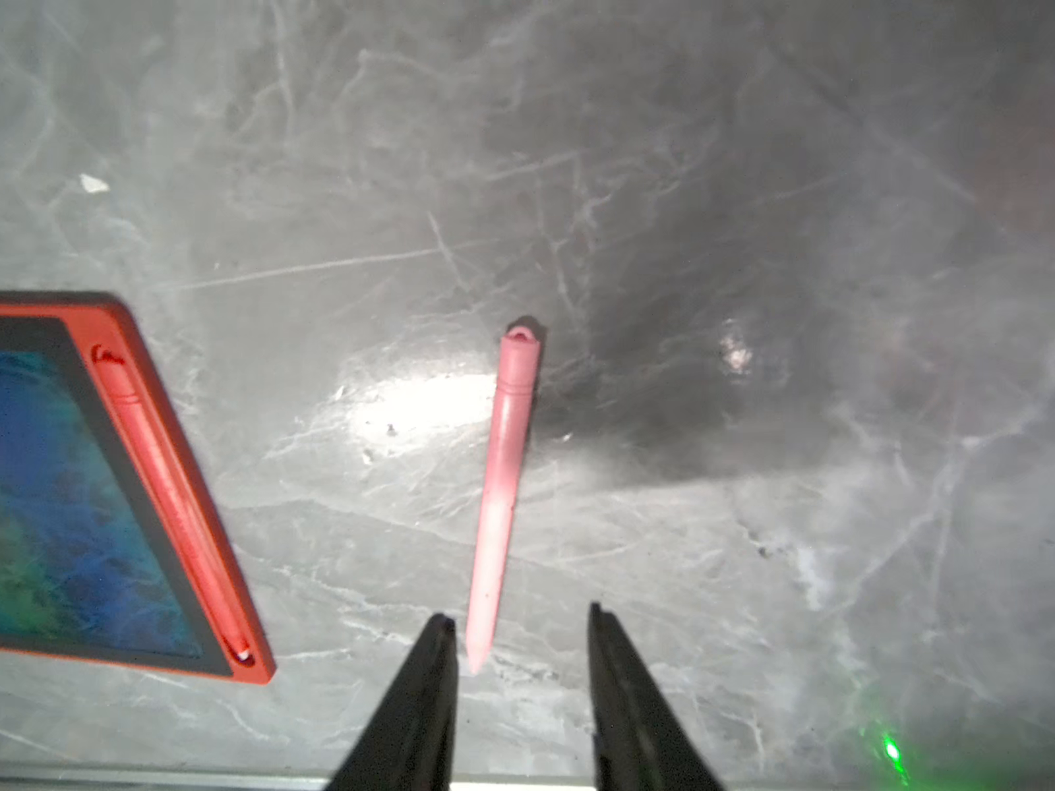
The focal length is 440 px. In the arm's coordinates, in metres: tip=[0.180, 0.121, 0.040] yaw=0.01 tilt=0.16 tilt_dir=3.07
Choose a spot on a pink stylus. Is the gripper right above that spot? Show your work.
Pink stylus: pixel (518, 347)
Going straight down, the gripper lands at: (518, 519)
Error right in the image ≈ -0.001 m
Error up in the image ≈ 0.051 m
Image right, in the arm's axes = (cos(yaw), sin(yaw)) = (cos(0.01), sin(0.01)) = (1.000, 0.010)
Image up, in the arm's axes = (-sin(yaw), cos(yaw)) = (-0.010, 1.000)
Move = error right × image right + error up × image up = -0.001 × (1.000, 0.010) + 0.051 × (-0.010, 1.000) = (-0.002, 0.051) m
New position = tip + move = (0.180, 0.121) + (-0.002, 0.051) = (0.178, 0.172) m
Distance to move = √((-0.002)² + 0.051²) = 0.051 m
Lined up (within 0.02 m)? 0.051 ≥ 0.02, so no
